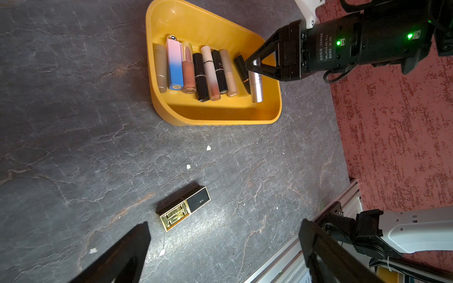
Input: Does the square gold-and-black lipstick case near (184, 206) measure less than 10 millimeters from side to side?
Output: No
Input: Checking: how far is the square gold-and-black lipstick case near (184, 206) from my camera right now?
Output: 229 millimeters
